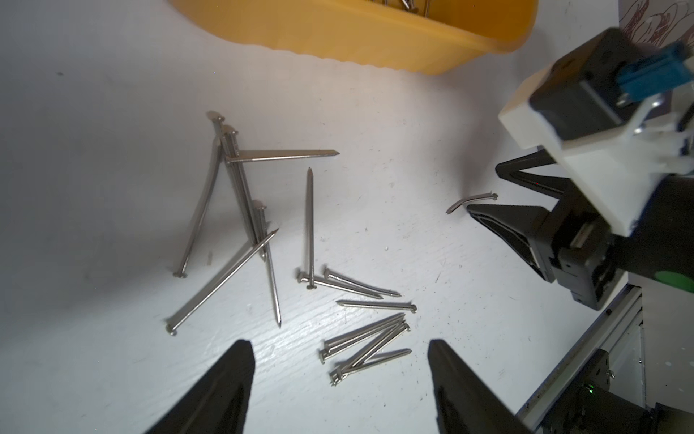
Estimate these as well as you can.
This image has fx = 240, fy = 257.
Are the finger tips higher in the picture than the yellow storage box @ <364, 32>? No.
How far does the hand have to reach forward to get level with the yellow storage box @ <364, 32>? Looks like 8.7 centimeters.
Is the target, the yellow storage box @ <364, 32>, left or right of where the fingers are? Right, as far as I can tell.
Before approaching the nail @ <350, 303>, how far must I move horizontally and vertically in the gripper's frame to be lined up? Move the gripper 0.5 centimeters right and 4.9 centimeters down.
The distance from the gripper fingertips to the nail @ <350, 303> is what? The nail @ <350, 303> is 8.6 centimeters away.
